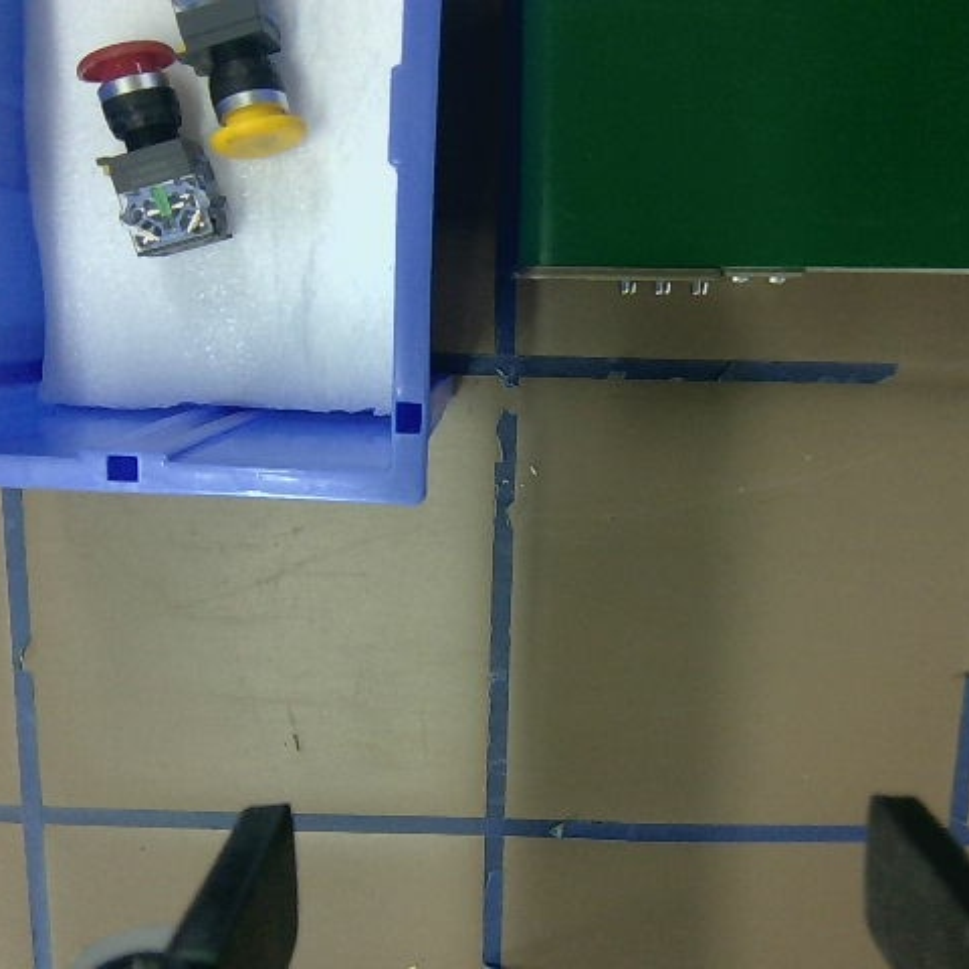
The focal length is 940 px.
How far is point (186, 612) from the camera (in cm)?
46.0
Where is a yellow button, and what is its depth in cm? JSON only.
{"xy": [259, 130], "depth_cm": 36.9}
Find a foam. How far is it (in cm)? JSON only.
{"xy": [273, 317], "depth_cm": 40.1}
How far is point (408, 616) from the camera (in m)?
0.461
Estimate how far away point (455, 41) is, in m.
0.412
